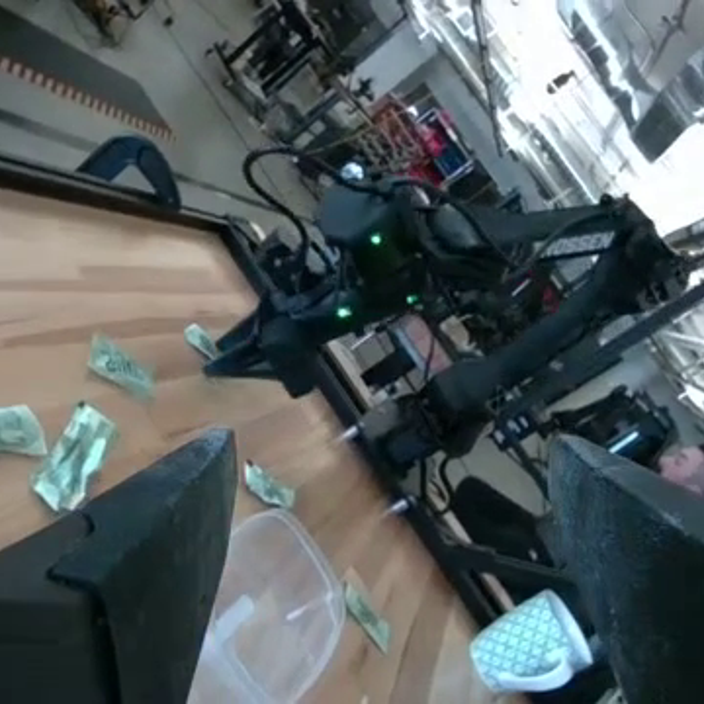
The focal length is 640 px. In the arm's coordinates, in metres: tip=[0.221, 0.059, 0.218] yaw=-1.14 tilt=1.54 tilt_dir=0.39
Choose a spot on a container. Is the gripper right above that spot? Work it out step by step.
Container: pixel (276, 618)
Going straight down, the gripper lands: left of the picture
Error right in the picture ~ 0.174 m
Error up in the picture ~ 0.233 m
Picture right, in the arm's axes = (cos(yaw), sin(yaw)) = (cos(-1.14), sin(-1.14)) = (0.418, -0.909)
Picture up, in the arm's axes = (-sin(yaw), cos(yaw)) = (0.909, 0.418)
Move = error right * picture right + error up * picture up = 0.174 * (0.418, -0.909) + 0.233 * (0.909, 0.418) = (0.285, -0.061) m
Target = tip + move = (0.221, 0.059) + (0.285, -0.061) = (0.506, -0.002) m
Distance to move = sqrt(0.285**2 + (-0.061)**2) = 0.291 m
Lined up (within 0.02 m)? 0.291 >= 0.02, so no
